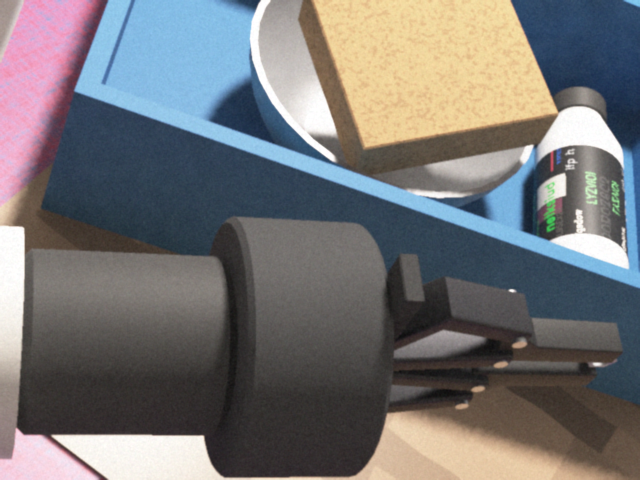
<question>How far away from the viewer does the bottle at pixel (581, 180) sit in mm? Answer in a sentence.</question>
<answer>The estimated depth of the bottle at pixel (581, 180) from the camera is 577 mm.</answer>
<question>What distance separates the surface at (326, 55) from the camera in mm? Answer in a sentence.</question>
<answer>Looking through the camera, the surface at (326, 55) is about 522 mm away.</answer>
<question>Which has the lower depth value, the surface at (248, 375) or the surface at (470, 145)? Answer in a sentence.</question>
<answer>Checking the surface at (248, 375) against the surface at (470, 145), the one with less depth is the surface at (248, 375).</answer>
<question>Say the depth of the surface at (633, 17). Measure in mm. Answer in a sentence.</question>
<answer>The depth of the surface at (633, 17) is 634 mm.</answer>
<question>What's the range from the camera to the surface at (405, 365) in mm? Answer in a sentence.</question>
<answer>Along the camera's viewing axis, the surface at (405, 365) is 379 mm out.</answer>
